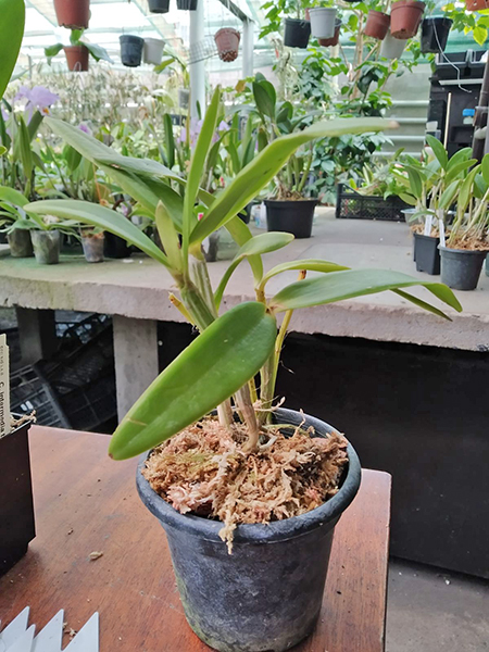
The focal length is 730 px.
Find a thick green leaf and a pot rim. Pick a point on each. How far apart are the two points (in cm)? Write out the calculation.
Thick green leaf: at (272, 167), depth ≈ 38.3 cm
Pot rim: at (260, 528), depth ≈ 42.5 cm
Offset across the image ≈ 20.1 cm
Depth offset = 42.5 − 38.3 = 4.2 cm
Total distance = √(offset across the image² + depth offset²) = √(20.1² + 4.2²) = 20.5 cm
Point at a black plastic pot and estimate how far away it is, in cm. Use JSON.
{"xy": [291, 216], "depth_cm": 165.2}
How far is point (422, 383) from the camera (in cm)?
106.1
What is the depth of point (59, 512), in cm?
63.1
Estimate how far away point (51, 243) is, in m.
1.295
